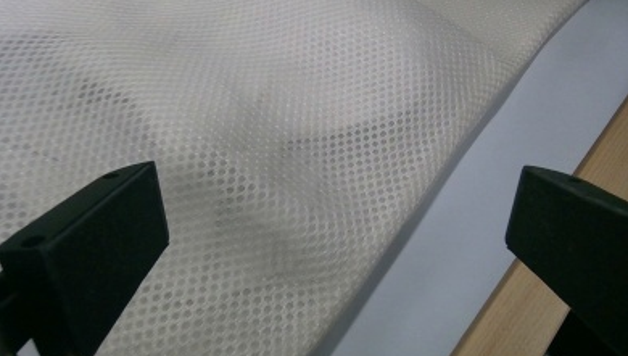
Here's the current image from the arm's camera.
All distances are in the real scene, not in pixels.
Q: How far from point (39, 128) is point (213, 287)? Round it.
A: 0.11 m.
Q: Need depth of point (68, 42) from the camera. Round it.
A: 0.18 m.
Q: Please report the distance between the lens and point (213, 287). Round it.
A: 0.14 m.
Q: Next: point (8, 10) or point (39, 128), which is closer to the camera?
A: Point (39, 128).
